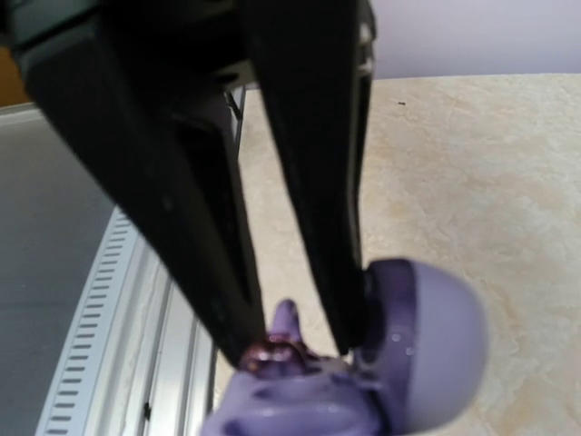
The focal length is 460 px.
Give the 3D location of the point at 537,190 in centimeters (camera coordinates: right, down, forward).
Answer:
(27.1, -3.0, 46.1)

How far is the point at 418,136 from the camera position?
1.838 feet

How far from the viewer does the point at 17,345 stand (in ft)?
1.189

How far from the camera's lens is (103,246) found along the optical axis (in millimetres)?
452

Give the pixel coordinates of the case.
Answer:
[427,355]

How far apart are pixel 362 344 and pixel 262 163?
465 mm

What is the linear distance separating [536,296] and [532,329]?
3.6 cm

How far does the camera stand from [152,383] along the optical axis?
331 mm

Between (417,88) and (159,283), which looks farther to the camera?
(417,88)

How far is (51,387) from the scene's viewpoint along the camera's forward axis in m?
0.330

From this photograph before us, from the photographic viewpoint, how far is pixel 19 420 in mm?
308

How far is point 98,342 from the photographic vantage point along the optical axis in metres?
0.361

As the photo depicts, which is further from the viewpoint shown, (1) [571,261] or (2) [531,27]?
(2) [531,27]

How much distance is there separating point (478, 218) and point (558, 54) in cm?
49.6

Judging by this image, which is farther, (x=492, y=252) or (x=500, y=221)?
(x=500, y=221)

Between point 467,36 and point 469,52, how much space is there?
0.028 meters

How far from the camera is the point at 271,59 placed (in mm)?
73

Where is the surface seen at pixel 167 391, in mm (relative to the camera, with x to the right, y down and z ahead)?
(-87, 128, 323)
